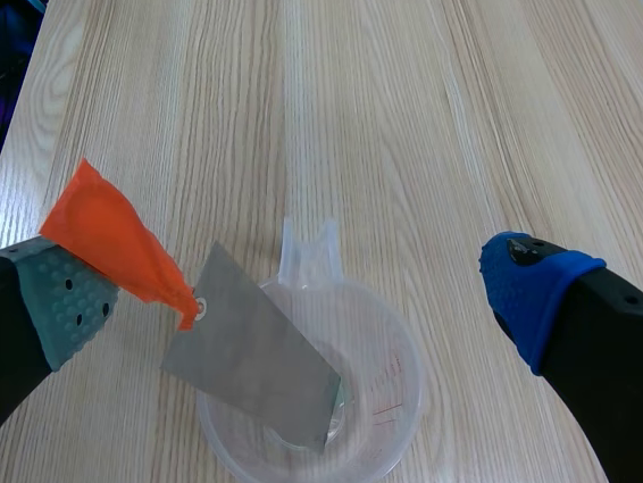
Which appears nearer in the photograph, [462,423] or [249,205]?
[462,423]

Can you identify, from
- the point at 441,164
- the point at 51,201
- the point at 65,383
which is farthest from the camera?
the point at 441,164

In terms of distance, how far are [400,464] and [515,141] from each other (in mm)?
263

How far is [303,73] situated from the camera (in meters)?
0.38

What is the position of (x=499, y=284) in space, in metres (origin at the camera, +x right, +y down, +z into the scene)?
(0.042, 0.010, 0.103)

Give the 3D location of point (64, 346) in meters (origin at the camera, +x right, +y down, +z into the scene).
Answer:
(-0.055, 0.022, 0.097)

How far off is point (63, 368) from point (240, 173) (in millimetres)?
167

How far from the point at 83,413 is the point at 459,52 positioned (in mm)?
405

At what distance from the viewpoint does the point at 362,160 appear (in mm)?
341

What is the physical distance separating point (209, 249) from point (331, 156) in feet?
0.38

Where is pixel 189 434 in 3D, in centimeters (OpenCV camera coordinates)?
(-7.3, 10.7, 25.0)

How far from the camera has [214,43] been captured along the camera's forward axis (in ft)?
1.27

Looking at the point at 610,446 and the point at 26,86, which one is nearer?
the point at 610,446

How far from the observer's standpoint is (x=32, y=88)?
1.150 ft

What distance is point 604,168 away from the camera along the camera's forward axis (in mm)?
352

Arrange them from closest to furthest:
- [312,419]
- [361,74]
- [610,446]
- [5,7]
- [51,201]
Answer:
[610,446], [312,419], [51,201], [361,74], [5,7]

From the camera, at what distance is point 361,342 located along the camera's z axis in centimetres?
27.8

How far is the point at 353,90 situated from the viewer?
1.226ft

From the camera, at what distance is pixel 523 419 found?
26.2cm

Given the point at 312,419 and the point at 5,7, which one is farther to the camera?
the point at 5,7

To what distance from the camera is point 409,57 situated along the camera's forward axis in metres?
0.40

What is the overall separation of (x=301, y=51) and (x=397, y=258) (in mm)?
209

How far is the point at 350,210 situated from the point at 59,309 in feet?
0.79
